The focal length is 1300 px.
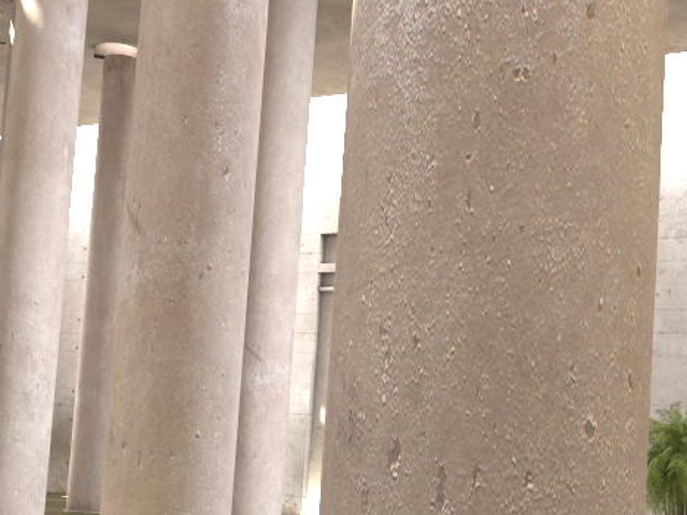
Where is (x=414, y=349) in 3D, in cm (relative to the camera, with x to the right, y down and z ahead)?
(16, 21, 292)

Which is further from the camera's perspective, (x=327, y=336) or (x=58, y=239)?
(x=327, y=336)

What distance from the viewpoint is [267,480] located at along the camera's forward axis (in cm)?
1719

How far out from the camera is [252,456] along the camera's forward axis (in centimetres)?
1718

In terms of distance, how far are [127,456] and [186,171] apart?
1.73 metres

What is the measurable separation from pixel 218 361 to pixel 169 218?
90 centimetres

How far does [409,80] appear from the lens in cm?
305

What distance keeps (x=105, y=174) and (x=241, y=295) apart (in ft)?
72.5

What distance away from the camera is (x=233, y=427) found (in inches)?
312

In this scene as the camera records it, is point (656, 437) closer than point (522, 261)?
No

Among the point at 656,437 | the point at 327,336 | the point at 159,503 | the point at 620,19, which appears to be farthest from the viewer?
the point at 327,336

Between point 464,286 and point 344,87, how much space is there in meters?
29.4

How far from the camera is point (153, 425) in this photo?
25.1 ft

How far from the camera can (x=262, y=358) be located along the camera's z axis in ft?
57.0

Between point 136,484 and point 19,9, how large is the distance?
896 cm

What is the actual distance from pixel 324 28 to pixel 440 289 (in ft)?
83.4

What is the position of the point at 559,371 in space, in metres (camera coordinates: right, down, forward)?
(0.48, 0.25, 2.87)

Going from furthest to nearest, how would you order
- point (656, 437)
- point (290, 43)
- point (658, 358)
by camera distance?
point (658, 358) → point (656, 437) → point (290, 43)

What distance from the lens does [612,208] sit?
2.98 metres

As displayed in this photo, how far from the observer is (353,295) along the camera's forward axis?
308 centimetres

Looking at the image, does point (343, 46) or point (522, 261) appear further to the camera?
point (343, 46)

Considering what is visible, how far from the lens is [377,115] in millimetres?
3110

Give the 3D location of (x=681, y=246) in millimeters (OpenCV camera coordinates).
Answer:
(7433, -237, 28628)
